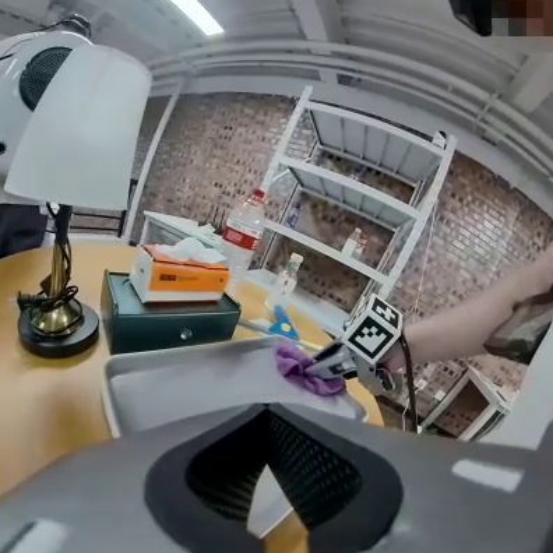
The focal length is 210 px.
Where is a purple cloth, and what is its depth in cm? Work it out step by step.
Position in the image: (292, 360)
Opposite edges: (275, 350), (336, 395)
Apparent size = √((336 − 275)² + (395 − 350)²) = 76 px
True size ≈ 14.8 cm
Distance = focal length × true size / apparent size = 210 × 14.8 / 76 = 40.9 cm
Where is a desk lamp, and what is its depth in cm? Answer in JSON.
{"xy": [84, 161], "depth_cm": 15.0}
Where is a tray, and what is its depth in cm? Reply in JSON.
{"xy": [150, 390], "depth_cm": 24.7}
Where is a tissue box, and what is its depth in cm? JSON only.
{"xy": [162, 278], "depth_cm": 31.2}
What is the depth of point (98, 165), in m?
0.164
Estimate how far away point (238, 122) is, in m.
1.876
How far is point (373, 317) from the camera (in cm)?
28.4
